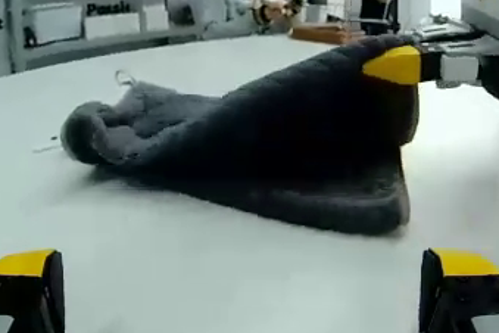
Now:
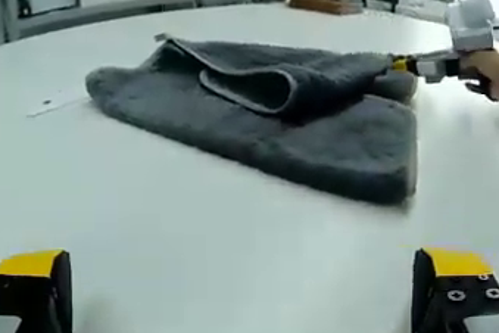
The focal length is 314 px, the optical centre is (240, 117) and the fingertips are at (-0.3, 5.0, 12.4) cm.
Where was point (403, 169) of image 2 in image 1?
[395, 200]
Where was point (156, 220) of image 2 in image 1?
[151, 258]
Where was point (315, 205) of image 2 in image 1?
[309, 240]
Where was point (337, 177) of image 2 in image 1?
[330, 212]
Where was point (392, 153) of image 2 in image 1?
[384, 186]
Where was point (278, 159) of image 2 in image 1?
[272, 200]
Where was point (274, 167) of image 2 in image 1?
[268, 208]
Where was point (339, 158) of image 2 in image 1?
[331, 194]
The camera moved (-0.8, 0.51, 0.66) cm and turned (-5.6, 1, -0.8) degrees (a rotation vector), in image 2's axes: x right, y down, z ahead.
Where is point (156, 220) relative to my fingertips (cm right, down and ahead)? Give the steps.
Match in image 1: (151, 258)
Lens distortion: too large to triangulate
Depth ≈ 17.8 cm
Right of the camera ≈ -5.0 cm
Down from the camera ≈ 6.2 cm
Offset = (right, down, depth) - fingertips = (-5.0, 6.2, 17.8) - (-0.3, 5.0, 12.4) = (-4.7, 1.2, 5.4) cm
Would the fingertips close on that exact spot? no
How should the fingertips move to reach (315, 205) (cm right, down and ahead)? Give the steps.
Match in image 1: (309, 240)
Lens distortion: large, but it has little effect on this depth
With the camera's turn undone = (309, 240) rotated by (5.6, -1, 0.8) degrees = (300, 206)
Disparity in x = 300 - 315 = -15 px
Pixels from centre = 300 - 240 = 60 px
Depth = (focal length * move right - pixels from centre * move ahead) / disparity = (314 * (-0.8) - 60 * 0.66) / (-15) = (-251.2 - 39.6) / (-15) = -290.8 / (-15) = 19.4 cm
Right of the camera ≈ 4.9 cm
Down from the camera ≈ 5.7 cm
Offset = (right, down, depth) - fingertips = (4.9, 5.7, 19.4) - (-0.3, 5.0, 12.4) = (5.2, 0.7, 7.0) cm
Would the fingertips close on that exact spot? no
